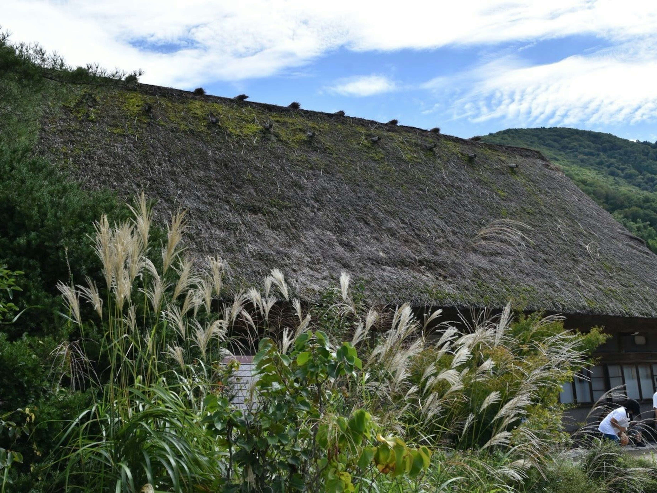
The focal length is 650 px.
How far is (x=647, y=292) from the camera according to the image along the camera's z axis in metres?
9.65

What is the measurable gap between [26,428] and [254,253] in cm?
389

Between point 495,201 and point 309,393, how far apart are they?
8432 mm

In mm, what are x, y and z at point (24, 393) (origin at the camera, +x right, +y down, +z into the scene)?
(-1260, 609, 2743)

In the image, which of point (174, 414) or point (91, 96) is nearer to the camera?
point (174, 414)

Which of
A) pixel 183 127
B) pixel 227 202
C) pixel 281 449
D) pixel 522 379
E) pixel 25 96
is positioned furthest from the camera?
pixel 183 127

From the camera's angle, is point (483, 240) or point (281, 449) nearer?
point (281, 449)

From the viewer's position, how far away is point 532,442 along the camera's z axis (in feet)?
10.9

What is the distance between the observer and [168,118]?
8.43 m

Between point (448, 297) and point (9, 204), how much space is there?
468 cm

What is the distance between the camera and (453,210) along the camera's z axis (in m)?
9.30

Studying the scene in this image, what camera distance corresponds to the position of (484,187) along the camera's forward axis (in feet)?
35.0

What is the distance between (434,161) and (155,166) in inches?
203

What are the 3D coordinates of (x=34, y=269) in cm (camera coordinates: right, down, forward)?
(-149, 12, 336)

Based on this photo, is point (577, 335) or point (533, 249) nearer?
point (577, 335)

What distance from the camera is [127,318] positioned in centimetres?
294

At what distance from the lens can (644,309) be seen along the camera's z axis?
30.0ft

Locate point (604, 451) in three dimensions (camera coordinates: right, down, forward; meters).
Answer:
(1.81, 1.34, 4.24)

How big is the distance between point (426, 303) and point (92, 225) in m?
3.86

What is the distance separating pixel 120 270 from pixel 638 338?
9995 millimetres

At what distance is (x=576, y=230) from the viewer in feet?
35.5

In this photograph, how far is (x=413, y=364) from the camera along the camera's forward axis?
4.00m

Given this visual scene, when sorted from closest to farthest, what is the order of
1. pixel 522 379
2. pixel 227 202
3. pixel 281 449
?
pixel 281 449
pixel 522 379
pixel 227 202
